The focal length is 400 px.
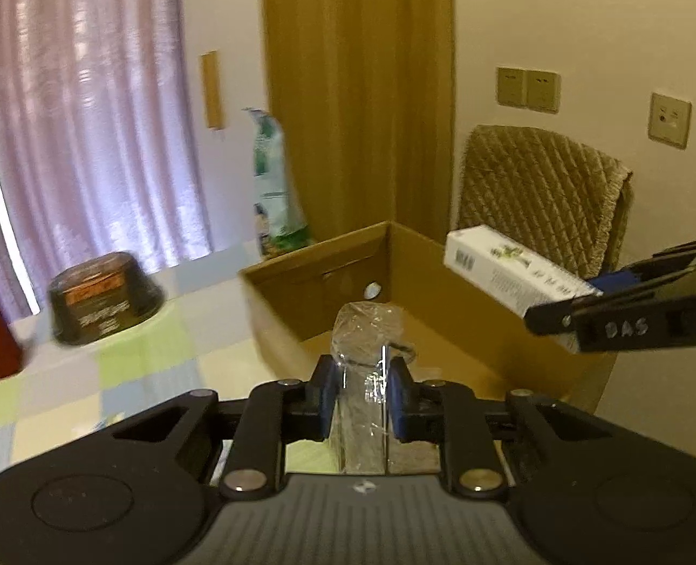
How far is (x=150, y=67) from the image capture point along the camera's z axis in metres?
1.163

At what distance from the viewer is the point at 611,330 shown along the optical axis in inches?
5.52

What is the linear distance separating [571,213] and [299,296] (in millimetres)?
566

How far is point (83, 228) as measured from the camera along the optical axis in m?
1.290

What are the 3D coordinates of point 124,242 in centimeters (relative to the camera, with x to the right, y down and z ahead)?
(-88.2, -14.8, 140.8)

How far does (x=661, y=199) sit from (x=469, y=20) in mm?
611

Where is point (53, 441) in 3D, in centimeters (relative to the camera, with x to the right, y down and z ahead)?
(-35.9, 19.6, 36.3)

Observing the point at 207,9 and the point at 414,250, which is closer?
the point at 414,250

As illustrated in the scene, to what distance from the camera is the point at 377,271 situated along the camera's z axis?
54.9 cm

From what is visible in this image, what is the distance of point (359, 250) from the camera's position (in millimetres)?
512

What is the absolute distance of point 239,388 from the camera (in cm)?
45.6

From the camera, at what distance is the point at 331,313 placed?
0.529 m

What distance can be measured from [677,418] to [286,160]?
979 millimetres

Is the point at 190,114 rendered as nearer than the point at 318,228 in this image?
No

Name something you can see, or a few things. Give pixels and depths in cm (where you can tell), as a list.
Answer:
- clear plastic package (366, 355)
- carton (509, 273): 24.2 cm
- open cardboard box (320, 278): 49.4 cm
- checked tablecloth (147, 355): 50.6 cm

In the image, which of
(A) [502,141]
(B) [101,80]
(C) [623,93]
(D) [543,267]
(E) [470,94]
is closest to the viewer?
(D) [543,267]

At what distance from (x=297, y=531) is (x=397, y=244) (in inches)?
19.15

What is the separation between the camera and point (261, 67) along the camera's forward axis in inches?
26.92
